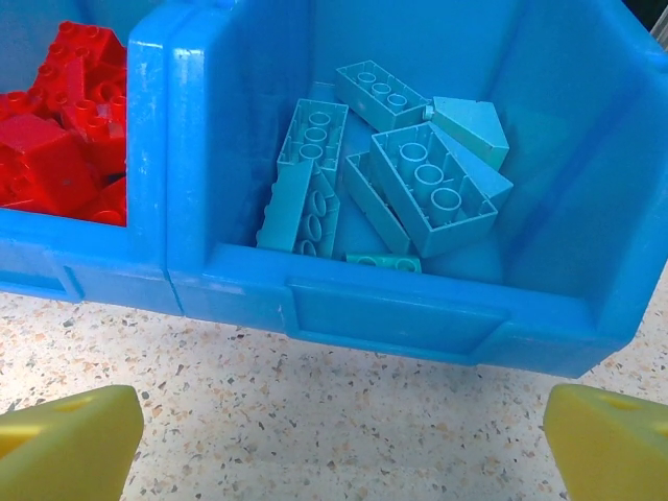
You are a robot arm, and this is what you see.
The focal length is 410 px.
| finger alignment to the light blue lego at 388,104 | 1.2 inches to the right; 1.7 inches up. |
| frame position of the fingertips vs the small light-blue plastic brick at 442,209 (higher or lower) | Lower. |
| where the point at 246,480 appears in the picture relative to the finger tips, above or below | Below. |
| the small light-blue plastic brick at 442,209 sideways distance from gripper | 1.7 inches to the right. |
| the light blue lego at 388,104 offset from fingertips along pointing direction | 8.2 inches. |
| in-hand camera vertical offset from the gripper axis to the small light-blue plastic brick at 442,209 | 0.6 inches up. |
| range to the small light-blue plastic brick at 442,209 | 6.7 inches. |
